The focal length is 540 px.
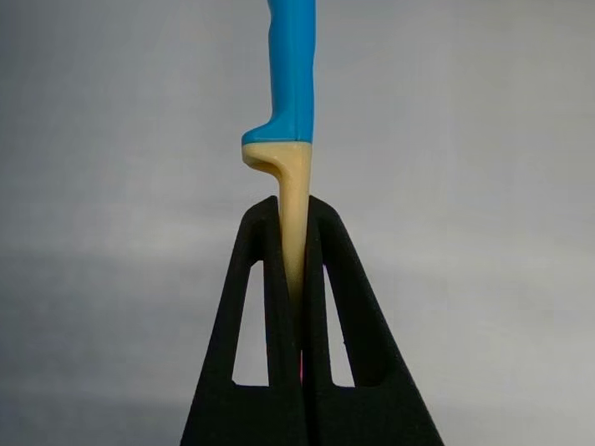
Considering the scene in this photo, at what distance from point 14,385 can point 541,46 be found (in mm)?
204

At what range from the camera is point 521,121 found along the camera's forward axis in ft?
0.627

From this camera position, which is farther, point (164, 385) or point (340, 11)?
point (340, 11)

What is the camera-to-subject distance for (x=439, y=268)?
0.176m

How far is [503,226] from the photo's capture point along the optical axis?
182mm

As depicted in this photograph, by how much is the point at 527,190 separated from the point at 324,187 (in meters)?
0.067

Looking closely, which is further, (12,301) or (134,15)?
(134,15)

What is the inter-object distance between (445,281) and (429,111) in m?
0.057

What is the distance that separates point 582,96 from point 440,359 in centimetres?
10.3

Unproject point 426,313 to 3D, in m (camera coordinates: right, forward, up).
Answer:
(0.039, 0.172, -0.028)

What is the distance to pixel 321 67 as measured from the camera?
0.604 feet

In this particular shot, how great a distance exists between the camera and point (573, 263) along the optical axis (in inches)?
7.22

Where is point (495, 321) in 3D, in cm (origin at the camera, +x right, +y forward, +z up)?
(6.1, 17.5, -3.1)

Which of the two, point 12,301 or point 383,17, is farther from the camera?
point 383,17

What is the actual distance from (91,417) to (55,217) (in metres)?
0.062

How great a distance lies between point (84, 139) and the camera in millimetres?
167

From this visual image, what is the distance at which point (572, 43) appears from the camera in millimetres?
200

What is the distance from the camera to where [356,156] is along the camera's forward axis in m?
0.179

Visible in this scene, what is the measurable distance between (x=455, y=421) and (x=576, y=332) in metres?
0.048

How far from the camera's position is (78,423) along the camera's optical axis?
0.149m

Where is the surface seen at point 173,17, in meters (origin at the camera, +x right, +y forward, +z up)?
(-0.042, 0.180, 0.069)
